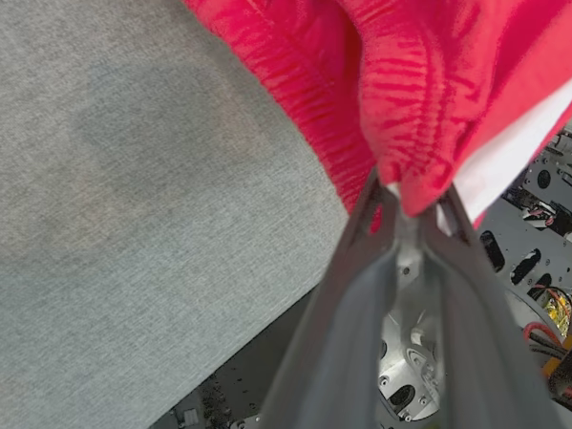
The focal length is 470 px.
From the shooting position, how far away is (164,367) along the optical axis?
0.746ft

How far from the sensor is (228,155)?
0.205 m

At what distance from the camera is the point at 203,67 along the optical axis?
190mm

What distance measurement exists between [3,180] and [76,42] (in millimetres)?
53

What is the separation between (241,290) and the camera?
0.229 m

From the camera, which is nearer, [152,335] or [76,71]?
[76,71]

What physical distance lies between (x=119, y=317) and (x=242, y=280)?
0.050 meters

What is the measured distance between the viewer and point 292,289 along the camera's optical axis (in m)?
0.241

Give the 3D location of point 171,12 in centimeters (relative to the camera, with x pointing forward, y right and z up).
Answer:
(17.9, -4.3, 7.6)

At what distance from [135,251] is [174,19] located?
0.300 feet

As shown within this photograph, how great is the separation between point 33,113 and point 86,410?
121 mm

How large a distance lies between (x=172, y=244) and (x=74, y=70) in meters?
0.075

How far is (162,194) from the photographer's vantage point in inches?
7.89

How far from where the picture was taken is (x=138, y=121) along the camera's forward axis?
188 millimetres

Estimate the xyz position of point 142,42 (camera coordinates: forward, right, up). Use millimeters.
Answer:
(179, -52, 64)

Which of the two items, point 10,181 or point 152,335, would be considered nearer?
point 10,181

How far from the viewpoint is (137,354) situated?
0.219 m

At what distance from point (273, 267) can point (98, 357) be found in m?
0.077

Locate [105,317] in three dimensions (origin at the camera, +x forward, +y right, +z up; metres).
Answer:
(0.209, -0.069, -0.039)

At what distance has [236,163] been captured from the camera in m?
0.207
